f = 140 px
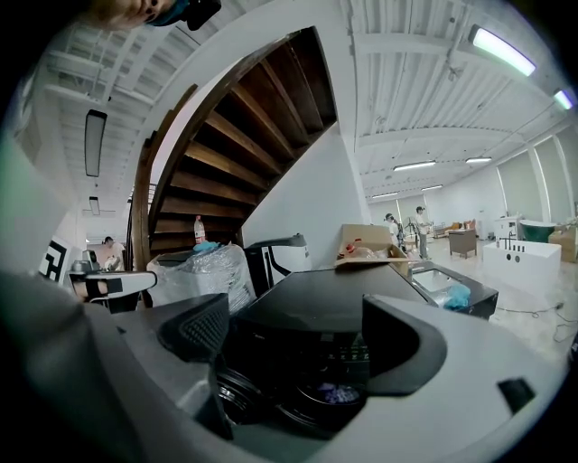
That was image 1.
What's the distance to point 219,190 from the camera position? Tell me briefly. Maybe 128.2 cm.
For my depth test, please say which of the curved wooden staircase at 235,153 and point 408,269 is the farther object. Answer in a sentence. The curved wooden staircase at 235,153 is deeper.
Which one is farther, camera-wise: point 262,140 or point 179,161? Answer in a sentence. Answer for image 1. Point 262,140, it's more distant.
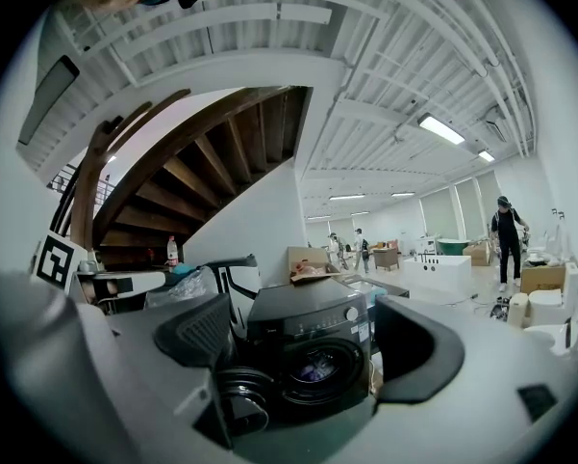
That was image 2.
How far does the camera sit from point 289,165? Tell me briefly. Looks like 214.7 cm.
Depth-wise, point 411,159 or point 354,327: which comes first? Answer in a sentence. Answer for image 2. The closer one is point 354,327.
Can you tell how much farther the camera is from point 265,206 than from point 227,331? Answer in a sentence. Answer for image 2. That's about 196.2 cm.
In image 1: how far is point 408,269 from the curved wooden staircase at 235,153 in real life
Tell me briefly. About 174.3 cm apart.
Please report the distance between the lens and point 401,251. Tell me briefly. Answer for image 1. 100.9 cm from the camera.
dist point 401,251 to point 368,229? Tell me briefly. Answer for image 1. Close to 50.0 cm.
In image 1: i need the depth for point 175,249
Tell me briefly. Roughly 134.4 cm.
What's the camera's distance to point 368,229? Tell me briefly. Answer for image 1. About 145.9 cm from the camera.
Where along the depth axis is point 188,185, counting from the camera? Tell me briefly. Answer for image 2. Roughly 108.3 cm.
